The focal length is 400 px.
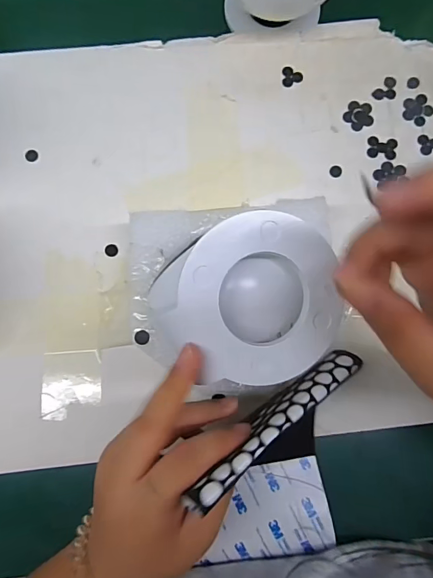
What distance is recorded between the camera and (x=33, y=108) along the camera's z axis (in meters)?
0.350

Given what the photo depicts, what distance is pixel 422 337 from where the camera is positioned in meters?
0.158

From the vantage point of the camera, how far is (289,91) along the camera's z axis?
0.361 meters

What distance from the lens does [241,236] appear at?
19.6 cm

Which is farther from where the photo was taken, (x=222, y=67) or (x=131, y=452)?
(x=222, y=67)

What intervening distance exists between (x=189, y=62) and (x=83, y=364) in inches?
10.67

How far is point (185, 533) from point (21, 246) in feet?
0.823

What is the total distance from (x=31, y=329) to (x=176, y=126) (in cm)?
20.7

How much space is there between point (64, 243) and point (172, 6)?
3.408 feet

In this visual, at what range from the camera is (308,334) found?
0.681 ft

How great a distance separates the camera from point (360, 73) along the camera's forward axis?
36.4cm

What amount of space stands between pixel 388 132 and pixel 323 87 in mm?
70

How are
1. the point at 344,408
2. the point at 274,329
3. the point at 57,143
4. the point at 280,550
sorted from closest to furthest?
1. the point at 274,329
2. the point at 280,550
3. the point at 344,408
4. the point at 57,143

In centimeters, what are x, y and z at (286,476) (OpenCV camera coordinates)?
(5.1, 13.6, 28.6)

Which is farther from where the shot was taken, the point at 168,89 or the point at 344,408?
the point at 168,89

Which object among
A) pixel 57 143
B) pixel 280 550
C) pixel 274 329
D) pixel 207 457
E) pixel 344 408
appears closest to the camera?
pixel 207 457

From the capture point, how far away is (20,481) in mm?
299

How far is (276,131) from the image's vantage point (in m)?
0.354

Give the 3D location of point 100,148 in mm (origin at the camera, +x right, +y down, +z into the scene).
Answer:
(-97, -118, 347)

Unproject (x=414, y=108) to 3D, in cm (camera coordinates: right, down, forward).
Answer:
(17.3, -15.7, 35.8)

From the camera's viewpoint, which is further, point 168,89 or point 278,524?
point 168,89

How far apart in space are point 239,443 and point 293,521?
0.413ft

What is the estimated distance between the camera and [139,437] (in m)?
0.192
